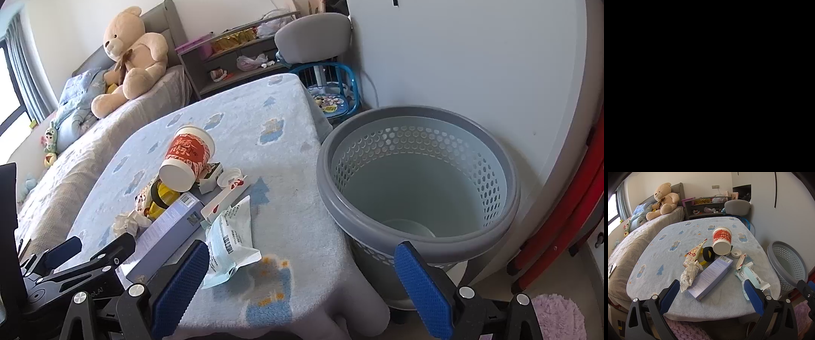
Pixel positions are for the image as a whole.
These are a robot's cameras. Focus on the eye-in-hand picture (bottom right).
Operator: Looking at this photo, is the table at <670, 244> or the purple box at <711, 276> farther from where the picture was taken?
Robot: the table
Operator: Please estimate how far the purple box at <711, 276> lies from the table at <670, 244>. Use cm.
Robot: 32.2 centimeters
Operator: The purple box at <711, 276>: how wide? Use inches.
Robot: 2.0 inches
